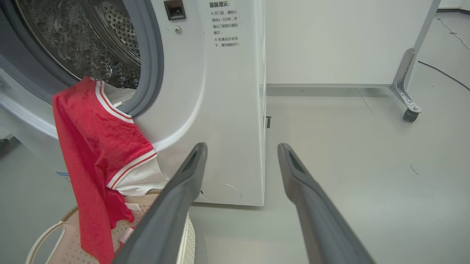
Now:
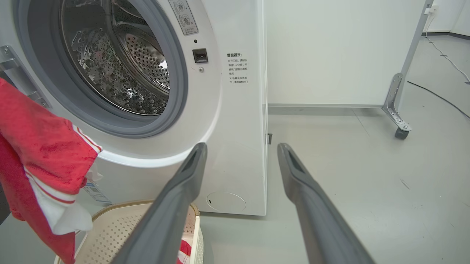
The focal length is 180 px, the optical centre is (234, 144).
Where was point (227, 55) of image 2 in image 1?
[210, 4]
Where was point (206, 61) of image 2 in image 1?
[183, 17]
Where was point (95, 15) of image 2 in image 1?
out of view
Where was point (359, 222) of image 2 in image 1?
[365, 212]
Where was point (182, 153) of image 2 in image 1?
[166, 139]
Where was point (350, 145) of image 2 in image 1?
[355, 128]
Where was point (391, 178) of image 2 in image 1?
[399, 164]
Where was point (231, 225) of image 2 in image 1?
[226, 216]
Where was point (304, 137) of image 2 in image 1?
[305, 120]
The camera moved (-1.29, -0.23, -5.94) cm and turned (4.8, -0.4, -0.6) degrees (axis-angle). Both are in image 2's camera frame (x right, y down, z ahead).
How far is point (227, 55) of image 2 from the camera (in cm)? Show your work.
Same point in image 1: (210, 4)
Lens distortion: small
Corrected for the turn = (210, 4) rotated by (-4.8, 0.4, 0.6) degrees = (214, 27)
Shift in y = 27 - 55 = -28 px
Pixels from centre = 27 - 144 = -117 px
Depth = (focal length * move down - pixels from centre * move ahead) / shift = (180 * (-0.23) - (-117) * (-5.94)) / (-28) = (-41.4 - 694.98) / (-28) = -736.38 / (-28) = 26.3 cm
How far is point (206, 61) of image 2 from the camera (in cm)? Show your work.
Same point in image 1: (183, 17)
Lens distortion: small
Corrected for the turn = (183, 17) rotated by (-4.8, 0.4, 0.6) degrees = (188, 38)
Shift in y = 38 - 61 = -23 px
Pixels from centre = 38 - 144 = -106 px
Depth = (focal length * move down - pixels from centre * move ahead) / shift = (180 * (-0.23) - (-106) * (-5.94)) / (-23) = (-41.4 - 629.64) / (-23) = -671.04 / (-23) = 29.2 cm
